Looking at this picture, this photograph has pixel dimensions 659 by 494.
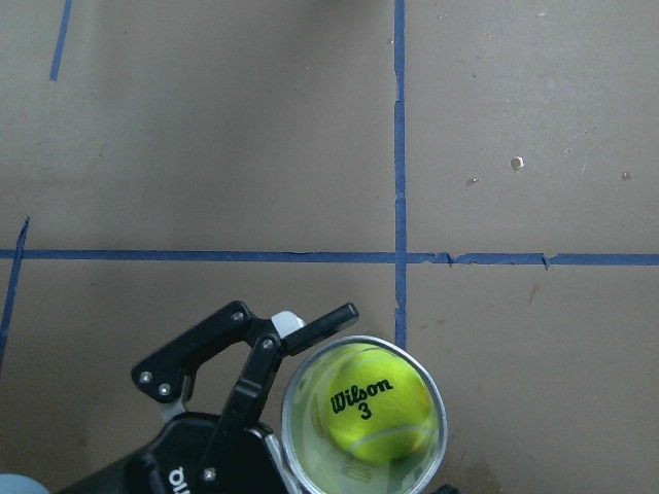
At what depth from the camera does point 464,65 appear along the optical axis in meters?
0.478

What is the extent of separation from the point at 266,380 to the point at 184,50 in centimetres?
42.4

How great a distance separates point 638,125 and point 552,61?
10.0 centimetres

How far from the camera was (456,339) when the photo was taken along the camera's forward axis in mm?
418

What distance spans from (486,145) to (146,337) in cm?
37.5

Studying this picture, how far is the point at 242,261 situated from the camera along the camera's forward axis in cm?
46.4

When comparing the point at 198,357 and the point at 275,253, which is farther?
the point at 275,253

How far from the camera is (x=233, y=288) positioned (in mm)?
458

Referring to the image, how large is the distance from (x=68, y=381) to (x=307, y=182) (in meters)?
0.302

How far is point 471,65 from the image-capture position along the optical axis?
0.477m

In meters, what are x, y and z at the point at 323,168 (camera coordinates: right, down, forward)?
(-0.007, -0.077, 0.474)

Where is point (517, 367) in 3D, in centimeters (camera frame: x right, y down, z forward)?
(15.9, 10.4, 40.5)

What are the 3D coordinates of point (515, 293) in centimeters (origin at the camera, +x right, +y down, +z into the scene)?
(16.3, 4.3, 42.0)

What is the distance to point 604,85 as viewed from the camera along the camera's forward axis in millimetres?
452

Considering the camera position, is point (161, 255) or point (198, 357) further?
point (161, 255)

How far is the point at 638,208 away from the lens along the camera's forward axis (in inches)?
16.59

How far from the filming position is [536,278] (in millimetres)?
420

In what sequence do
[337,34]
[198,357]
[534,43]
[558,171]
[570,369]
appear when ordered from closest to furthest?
[198,357] < [570,369] < [558,171] < [534,43] < [337,34]

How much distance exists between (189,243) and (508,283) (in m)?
0.305

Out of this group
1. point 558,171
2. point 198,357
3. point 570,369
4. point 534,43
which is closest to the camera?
point 198,357

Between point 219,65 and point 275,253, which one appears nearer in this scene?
point 275,253

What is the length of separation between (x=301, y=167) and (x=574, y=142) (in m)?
0.259

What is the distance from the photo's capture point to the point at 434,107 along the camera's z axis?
0.472 m
